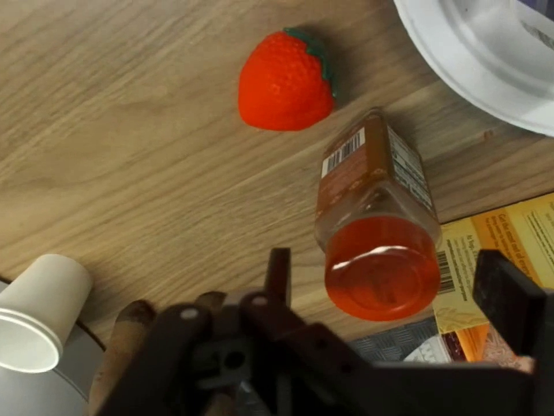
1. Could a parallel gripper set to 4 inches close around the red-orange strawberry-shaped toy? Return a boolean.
True
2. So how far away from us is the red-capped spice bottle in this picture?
6.7 inches.
